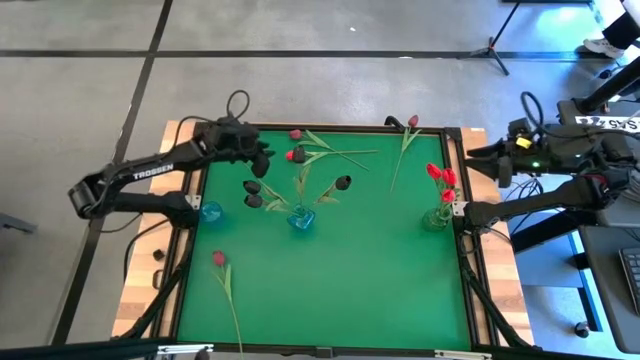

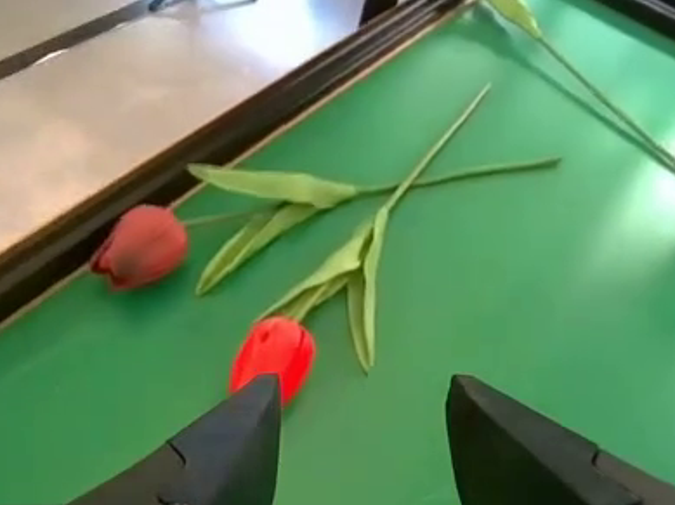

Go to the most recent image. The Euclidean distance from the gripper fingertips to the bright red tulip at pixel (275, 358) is 13.7 cm.
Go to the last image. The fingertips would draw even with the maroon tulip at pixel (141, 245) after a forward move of 15.7 cm.
